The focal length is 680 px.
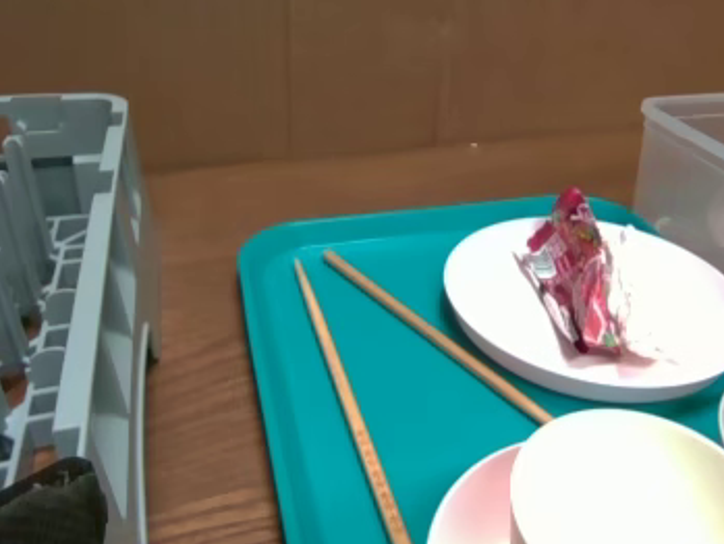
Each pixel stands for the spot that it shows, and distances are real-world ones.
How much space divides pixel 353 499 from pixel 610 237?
0.272 m

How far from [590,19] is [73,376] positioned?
0.596 meters

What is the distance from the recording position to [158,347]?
380 mm

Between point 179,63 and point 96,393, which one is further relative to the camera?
point 179,63

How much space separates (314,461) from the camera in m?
0.317

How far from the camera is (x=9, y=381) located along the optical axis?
1.169ft

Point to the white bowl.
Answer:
(635, 526)

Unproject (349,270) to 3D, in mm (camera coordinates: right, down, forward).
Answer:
(-7, -1, 446)

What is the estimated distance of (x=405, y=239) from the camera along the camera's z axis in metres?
0.492

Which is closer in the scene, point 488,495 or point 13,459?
point 488,495

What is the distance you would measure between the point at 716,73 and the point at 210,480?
696 mm

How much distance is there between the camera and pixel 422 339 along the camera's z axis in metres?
0.395

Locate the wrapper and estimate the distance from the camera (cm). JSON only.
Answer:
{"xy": [577, 277], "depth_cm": 40.6}

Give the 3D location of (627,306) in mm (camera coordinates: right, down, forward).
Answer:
(163, 21, 399)

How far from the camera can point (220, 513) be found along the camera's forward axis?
298 millimetres

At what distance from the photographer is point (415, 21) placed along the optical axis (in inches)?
23.30

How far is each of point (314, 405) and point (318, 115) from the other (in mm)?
336

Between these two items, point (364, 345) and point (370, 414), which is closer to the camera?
point (370, 414)

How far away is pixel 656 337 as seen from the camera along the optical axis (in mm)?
377
